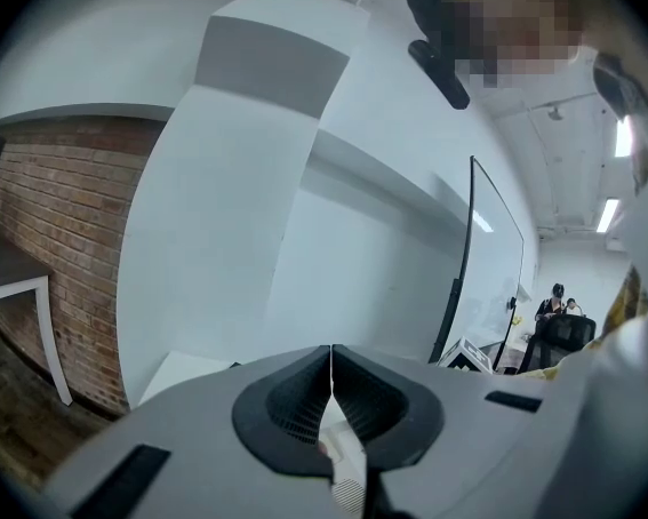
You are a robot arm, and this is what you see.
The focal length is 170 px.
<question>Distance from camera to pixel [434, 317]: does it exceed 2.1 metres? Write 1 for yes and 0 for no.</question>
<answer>0</answer>
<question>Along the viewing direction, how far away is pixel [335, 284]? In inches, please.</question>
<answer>27.5 inches.</answer>
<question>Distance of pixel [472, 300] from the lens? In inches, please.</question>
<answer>Estimated at 23.3 inches.</answer>
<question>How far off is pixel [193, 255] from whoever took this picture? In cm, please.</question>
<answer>The depth is 36.0 centimetres.</answer>
